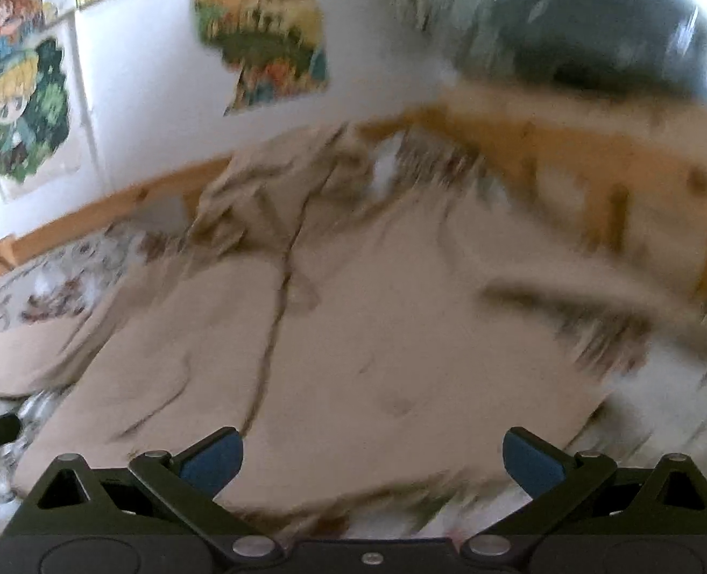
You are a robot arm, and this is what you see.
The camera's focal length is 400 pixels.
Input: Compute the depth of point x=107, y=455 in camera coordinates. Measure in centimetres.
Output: Approximately 34.1 cm
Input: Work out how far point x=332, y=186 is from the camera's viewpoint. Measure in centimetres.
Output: Approximately 61.2 cm
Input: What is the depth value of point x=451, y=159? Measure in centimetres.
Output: Approximately 67.0 cm
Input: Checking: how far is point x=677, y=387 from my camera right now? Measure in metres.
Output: Approximately 0.202 m
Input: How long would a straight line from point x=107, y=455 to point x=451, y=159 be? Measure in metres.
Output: Approximately 0.673 m
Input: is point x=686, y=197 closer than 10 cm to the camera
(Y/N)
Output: N
